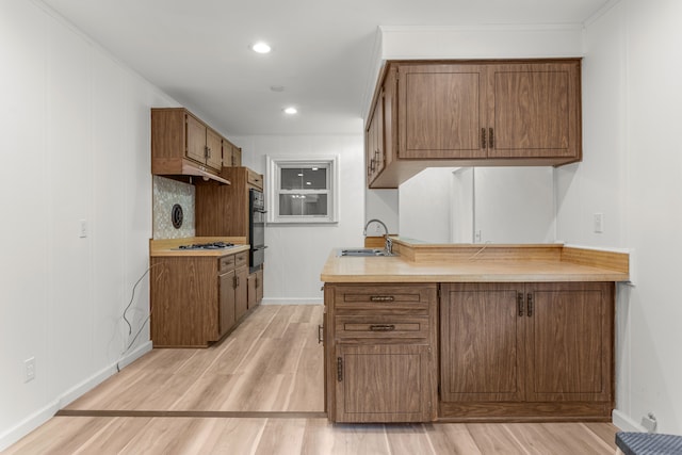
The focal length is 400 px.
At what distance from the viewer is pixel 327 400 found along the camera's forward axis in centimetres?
221

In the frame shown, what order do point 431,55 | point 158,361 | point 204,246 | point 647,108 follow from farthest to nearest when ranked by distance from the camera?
point 204,246 > point 158,361 > point 431,55 > point 647,108

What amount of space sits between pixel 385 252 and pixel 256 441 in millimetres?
2052

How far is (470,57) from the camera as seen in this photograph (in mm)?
2613

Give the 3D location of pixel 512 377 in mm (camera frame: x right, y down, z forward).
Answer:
(948, 833, 2205)

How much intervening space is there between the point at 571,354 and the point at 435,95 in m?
1.75

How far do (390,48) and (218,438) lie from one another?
256cm

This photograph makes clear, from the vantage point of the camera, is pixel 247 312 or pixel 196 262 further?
pixel 247 312

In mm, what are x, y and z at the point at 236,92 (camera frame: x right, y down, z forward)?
(-1032, -1330, 3910)

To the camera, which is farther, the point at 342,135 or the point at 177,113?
the point at 342,135

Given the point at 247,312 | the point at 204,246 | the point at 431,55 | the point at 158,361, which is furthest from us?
the point at 247,312

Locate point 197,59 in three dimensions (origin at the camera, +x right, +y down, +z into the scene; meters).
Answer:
(-1.14, -1.33, 3.15)

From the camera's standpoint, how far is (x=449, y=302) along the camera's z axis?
7.21 ft

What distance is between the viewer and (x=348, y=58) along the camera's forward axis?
315cm

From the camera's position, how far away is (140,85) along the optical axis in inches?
138

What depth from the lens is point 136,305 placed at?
3.45 meters

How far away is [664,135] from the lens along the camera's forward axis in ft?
6.37

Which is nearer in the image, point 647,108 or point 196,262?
point 647,108

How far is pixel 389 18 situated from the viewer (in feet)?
8.34

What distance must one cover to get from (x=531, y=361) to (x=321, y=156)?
4.14m

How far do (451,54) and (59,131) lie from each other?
256 centimetres

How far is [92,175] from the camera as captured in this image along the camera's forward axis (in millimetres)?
2832

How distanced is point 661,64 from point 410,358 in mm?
1933
